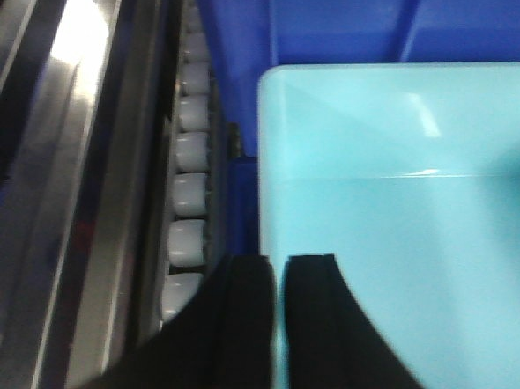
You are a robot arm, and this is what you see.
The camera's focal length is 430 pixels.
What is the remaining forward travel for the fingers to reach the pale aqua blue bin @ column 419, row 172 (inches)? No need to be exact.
7in.
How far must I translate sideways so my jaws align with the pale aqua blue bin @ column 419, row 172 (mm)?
Right 112mm.
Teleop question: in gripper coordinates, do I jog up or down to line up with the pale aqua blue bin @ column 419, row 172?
Down.
